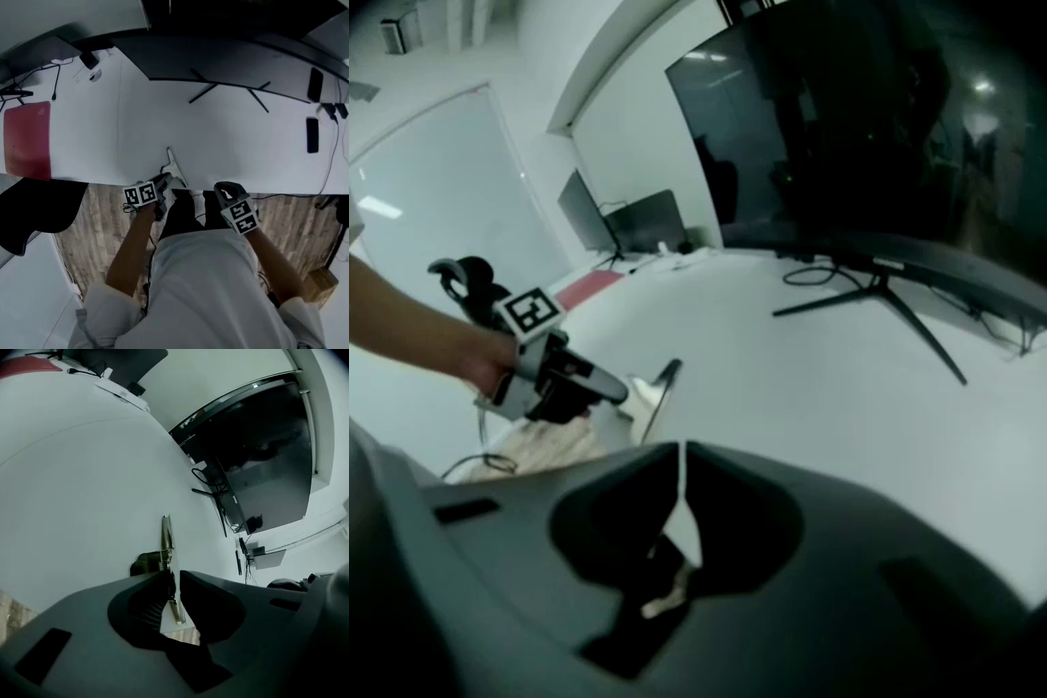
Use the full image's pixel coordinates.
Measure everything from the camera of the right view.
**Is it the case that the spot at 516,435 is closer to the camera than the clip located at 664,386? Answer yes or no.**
no

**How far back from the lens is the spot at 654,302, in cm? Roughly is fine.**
In this image, the depth of the spot at 654,302 is roughly 53 centimeters.

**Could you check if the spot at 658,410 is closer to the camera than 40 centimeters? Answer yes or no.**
yes

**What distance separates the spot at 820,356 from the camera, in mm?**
From where the picture was taken, the spot at 820,356 is about 281 millimeters away.

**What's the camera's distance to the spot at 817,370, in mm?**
The spot at 817,370 has a depth from the camera of 265 millimeters.

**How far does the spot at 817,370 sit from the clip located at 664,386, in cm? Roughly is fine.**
Between the clip located at 664,386 and the spot at 817,370, the distance is 22 centimeters.

